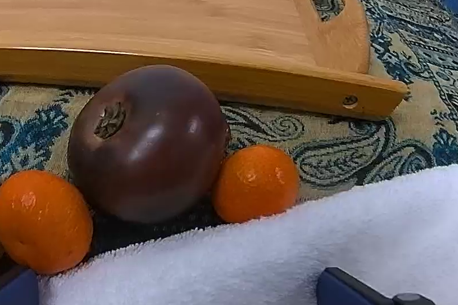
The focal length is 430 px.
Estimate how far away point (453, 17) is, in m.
0.421
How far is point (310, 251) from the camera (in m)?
0.142
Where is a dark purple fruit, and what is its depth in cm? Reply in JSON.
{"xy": [148, 142], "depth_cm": 14.5}
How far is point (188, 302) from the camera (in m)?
0.128
